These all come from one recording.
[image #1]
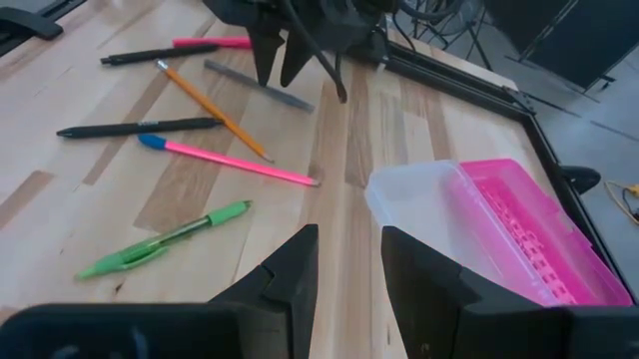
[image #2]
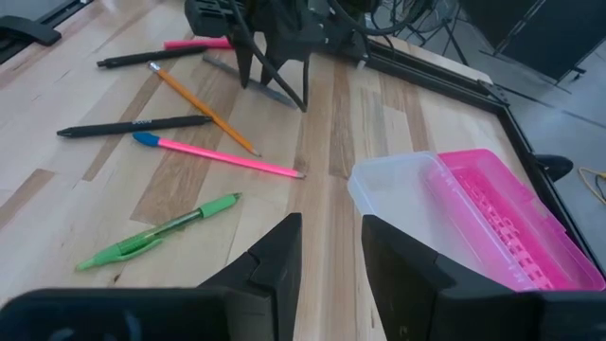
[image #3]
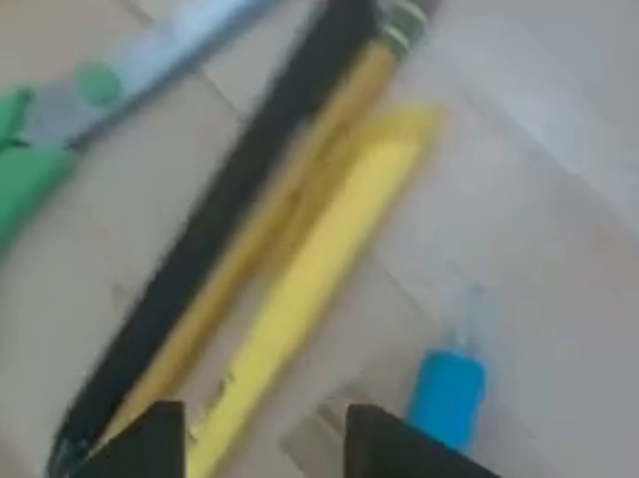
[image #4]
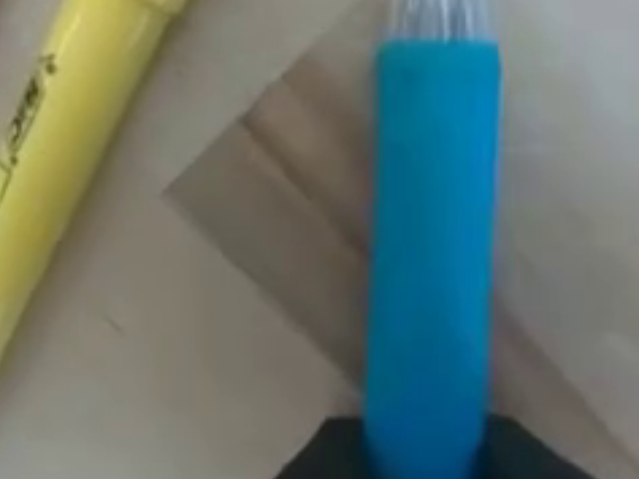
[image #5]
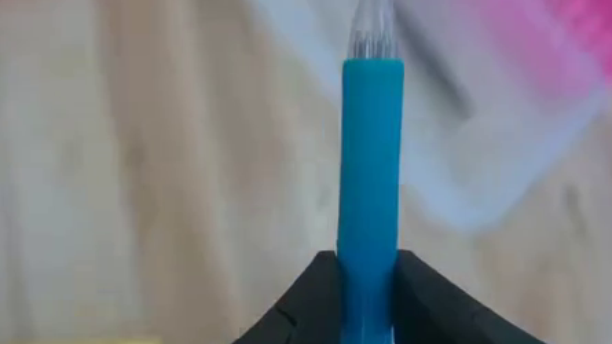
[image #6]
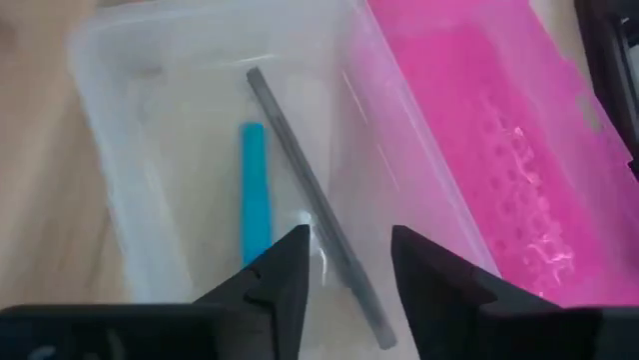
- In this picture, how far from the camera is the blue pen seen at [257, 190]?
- 5.8 inches.
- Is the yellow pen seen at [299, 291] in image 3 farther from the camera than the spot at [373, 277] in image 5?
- Yes.
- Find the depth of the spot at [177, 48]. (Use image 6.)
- 5.9 inches.
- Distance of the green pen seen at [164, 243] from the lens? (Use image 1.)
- 10.0 inches.
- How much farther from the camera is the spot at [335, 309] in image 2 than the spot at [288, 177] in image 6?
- 4.1 inches.
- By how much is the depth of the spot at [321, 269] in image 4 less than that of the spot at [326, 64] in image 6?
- 3.4 inches.
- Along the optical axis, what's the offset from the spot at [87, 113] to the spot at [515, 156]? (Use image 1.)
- 9.1 inches.
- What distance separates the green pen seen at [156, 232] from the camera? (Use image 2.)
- 10.1 inches.
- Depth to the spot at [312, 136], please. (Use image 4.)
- 3.9 inches.
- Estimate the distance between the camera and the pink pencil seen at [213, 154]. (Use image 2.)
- 12.8 inches.
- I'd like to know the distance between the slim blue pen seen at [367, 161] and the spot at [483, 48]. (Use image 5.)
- 8.9 inches.
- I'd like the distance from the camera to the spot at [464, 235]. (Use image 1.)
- 14.7 inches.
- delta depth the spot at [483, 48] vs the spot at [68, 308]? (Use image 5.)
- 3.7 inches.
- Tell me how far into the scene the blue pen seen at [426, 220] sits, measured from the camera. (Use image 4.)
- 3.4 inches.
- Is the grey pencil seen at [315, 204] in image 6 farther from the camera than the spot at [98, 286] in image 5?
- No.
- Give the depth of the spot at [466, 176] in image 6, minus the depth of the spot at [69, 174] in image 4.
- 4.3 inches.
